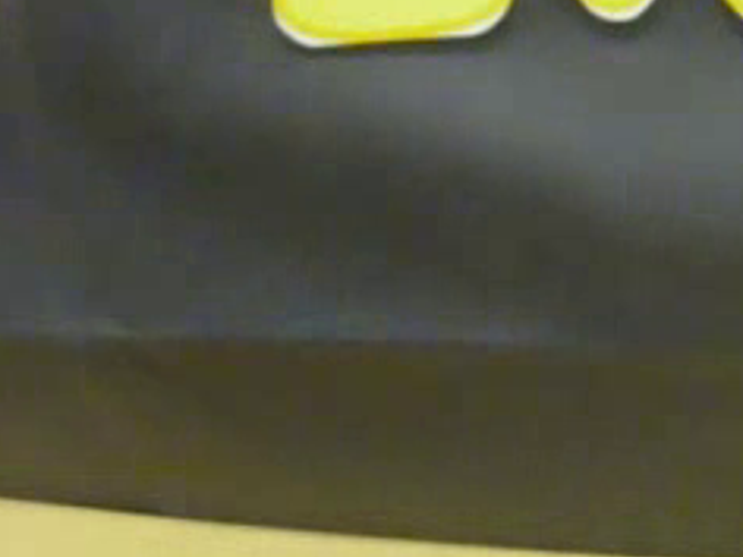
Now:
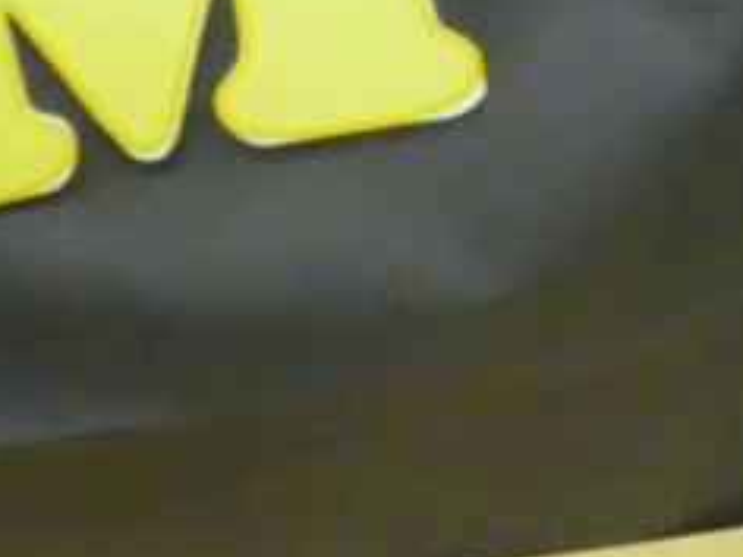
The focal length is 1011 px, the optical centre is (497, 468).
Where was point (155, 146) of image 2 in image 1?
[625, 4]
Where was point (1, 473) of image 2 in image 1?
[328, 373]
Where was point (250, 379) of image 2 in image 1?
[685, 316]
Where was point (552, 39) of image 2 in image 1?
out of view
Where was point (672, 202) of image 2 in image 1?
out of view
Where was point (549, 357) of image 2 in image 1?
out of view
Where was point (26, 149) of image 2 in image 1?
out of view
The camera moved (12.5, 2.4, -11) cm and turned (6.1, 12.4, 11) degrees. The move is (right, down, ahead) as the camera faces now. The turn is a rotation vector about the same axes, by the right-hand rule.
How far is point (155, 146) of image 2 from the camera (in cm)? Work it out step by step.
Same point in image 1: (625, 4)
Lens distortion: too large to triangulate
Depth by eye ≈ 53.2 cm
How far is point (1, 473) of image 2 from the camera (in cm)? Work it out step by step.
Same point in image 1: (328, 373)
Lens distortion: too large to triangulate
Depth by eye ≈ 64.3 cm
